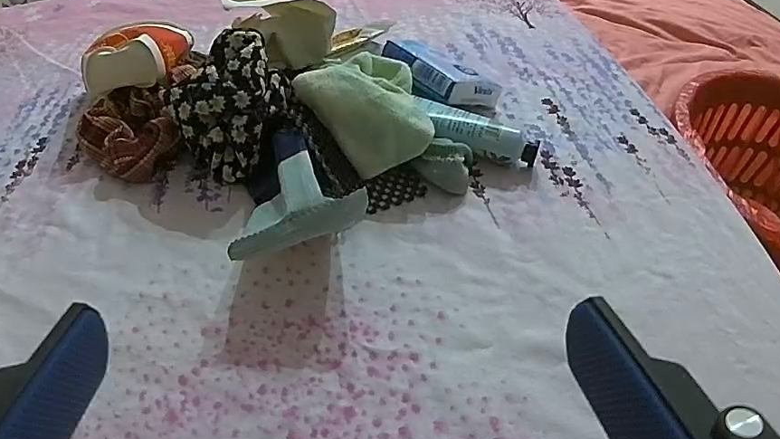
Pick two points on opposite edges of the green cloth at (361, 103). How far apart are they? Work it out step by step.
Physical size ~ 6.5 cm
Edge pixels: (343, 62), (390, 167)
Size in the image = sqrt((390 - 343)**2 + (167 - 62)**2) = 115 px
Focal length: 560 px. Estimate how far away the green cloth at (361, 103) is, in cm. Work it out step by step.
Distance = focal length * physical size / size in the image = 560 * 6.5 / 115 = 31.7 cm
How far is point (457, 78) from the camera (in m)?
0.340
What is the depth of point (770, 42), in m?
1.027
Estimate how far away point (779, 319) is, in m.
0.210
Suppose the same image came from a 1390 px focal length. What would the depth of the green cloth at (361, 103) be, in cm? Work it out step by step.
Distance = focal length * physical size / size in the image = 1390 * 6.5 / 115 = 78.6 cm
